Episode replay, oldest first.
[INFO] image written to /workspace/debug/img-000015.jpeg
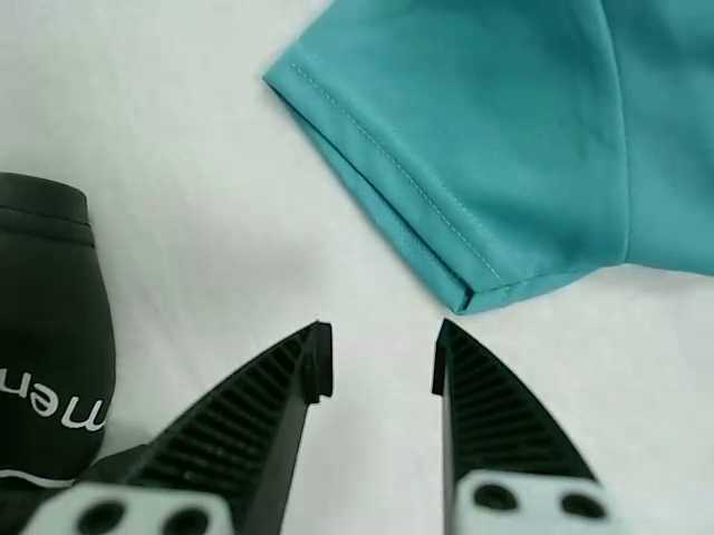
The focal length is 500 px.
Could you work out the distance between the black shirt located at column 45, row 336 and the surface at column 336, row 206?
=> 0.110 m.
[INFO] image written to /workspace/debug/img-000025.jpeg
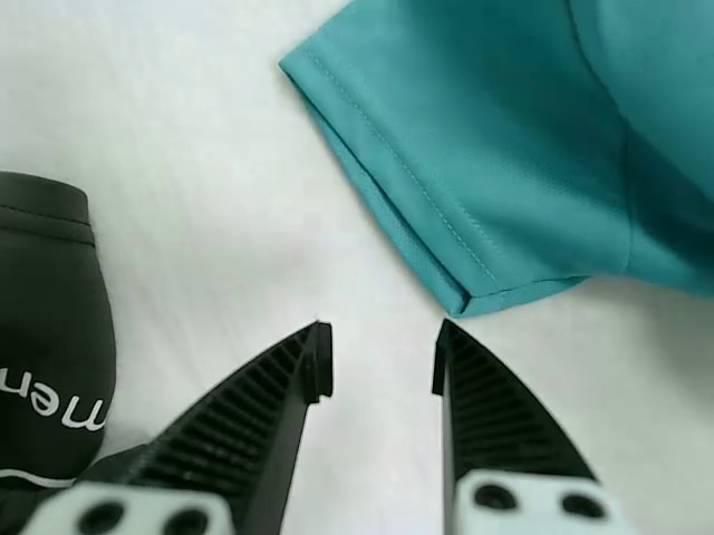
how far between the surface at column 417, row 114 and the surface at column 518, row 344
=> 0.088 m.
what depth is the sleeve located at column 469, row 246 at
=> 0.173 m.
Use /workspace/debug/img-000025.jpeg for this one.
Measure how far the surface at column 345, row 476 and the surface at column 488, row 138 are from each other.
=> 0.134 m.
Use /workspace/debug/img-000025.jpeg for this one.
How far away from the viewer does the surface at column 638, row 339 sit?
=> 0.173 m.
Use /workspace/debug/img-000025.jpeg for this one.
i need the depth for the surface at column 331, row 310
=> 0.185 m.
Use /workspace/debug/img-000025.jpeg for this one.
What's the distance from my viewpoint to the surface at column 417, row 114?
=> 0.171 m.
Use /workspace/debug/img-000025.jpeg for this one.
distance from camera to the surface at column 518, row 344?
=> 0.178 m.
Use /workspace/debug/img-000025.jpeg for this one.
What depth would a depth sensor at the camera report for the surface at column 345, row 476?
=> 0.193 m.
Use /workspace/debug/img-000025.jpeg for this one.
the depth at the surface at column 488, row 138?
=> 0.169 m.
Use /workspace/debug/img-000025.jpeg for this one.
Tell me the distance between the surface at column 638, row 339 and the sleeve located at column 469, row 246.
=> 0.066 m.
